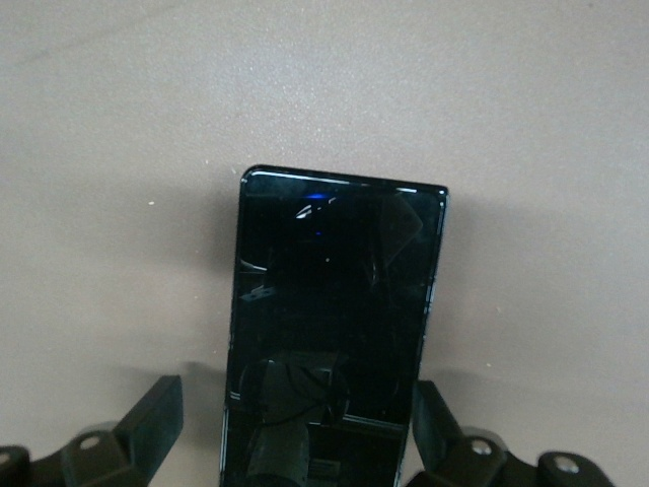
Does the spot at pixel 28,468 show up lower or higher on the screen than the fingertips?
Lower
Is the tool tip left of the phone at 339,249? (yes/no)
Yes
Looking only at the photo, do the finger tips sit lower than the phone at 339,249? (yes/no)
Yes
